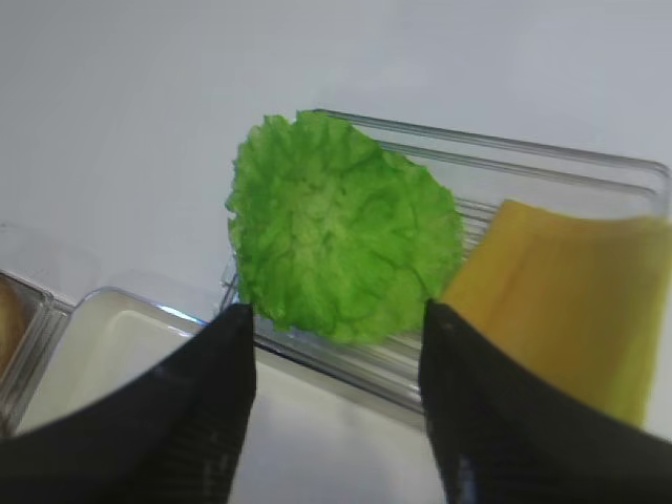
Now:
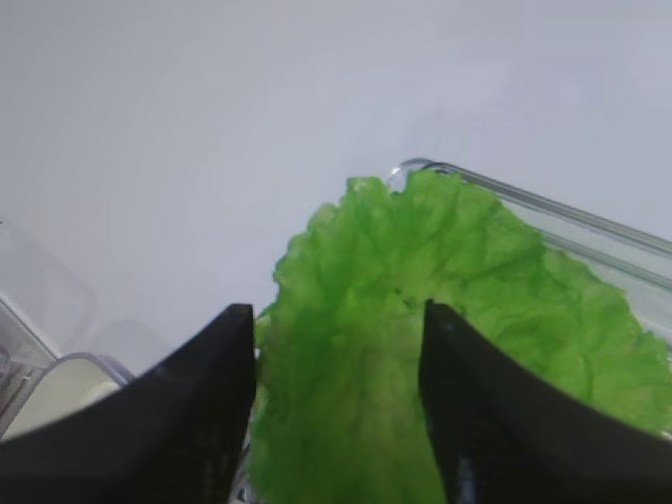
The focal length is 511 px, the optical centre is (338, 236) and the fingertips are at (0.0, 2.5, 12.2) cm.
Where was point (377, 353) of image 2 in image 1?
[297, 214]
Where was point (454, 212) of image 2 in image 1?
[327, 133]
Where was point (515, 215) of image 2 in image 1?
[362, 133]
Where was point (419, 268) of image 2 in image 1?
[313, 166]
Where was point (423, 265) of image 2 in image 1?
[315, 164]
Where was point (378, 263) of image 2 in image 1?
[289, 162]
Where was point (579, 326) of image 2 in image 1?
[406, 189]
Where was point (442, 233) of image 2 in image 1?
[323, 146]
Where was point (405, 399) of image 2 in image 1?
[318, 240]
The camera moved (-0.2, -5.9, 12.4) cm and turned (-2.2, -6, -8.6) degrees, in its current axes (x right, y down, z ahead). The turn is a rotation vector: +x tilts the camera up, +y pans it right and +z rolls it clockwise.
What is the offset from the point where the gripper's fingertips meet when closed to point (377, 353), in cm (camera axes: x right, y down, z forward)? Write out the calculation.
Match in image 1: (297, 214)
Lens distortion: small
With the camera's turn undone = (297, 214) rotated by (2.2, 6, 8.6) degrees = (356, 193)
Disparity in y = 193 - 353 = -160 px
Pixels from centre = 193 - 236 = -43 px
Depth = (focal length · move down - pixels from centre · move ahead) / disparity = (511 · (-5.9) - (-43) · 12.4) / (-160) = (-3014.9 - (-533.2)) / (-160) = -2481.7 / (-160) = 15.5 cm
Right of the camera = (x - centre x) · depth / focal length = (377 - 338) · 15.5 / 511 = 1.2 cm
Down from the camera = (y - centre y) · depth / focal length = (353 - 236) · 15.5 / 511 = 3.5 cm
From the fingertips = (right, down, depth) - fingertips = (1.2, 3.5, 15.5) - (0.0, 2.5, 12.2) = (1.2, 1.0, 3.3) cm
Would the fingertips close on that exact spot? no
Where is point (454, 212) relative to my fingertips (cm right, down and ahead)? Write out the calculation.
Match in image 1: (327, 133)
Lens distortion: small
With the camera's turn undone = (327, 133) rotated by (2.2, 6, 8.6) degrees = (398, 115)
Disparity in y = 115 - 212 = -97 px
Pixels from centre = 115 - 236 = -121 px
Depth = (focal length · move down - pixels from centre · move ahead) / disparity = (511 · (-5.9) - (-121) · 12.4) / (-97) = (-3014.9 - (-1500.4)) / (-97) = -1514.5 / (-97) = 15.6 cm
Right of the camera = (x - centre x) · depth / focal length = (454 - 338) · 15.6 / 511 = 3.5 cm
Down from the camera = (y - centre y) · depth / focal length = (212 - 236) · 15.6 / 511 = -0.7 cm
From the fingertips = (right, down, depth) - fingertips = (3.5, -0.7, 15.6) - (0.0, 2.5, 12.2) = (3.5, -3.2, 3.4) cm
Would the fingertips close on that exact spot? no
